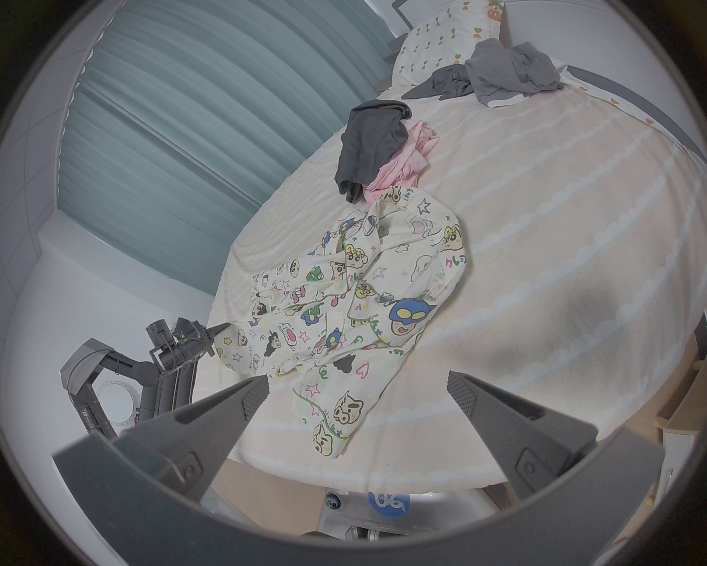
| the point at (471, 405) z-depth | 0.070 meters |
| distance from camera to the point at (330, 307) | 0.320 meters |
| the point at (490, 212) depth (from camera) | 0.216 meters |
| the point at (420, 204) camera range | 0.259 meters |
| farther from lens, the point at (277, 164) or the point at (229, 226) | the point at (229, 226) |
| the point at (224, 251) depth from viewpoint | 1.816 meters |
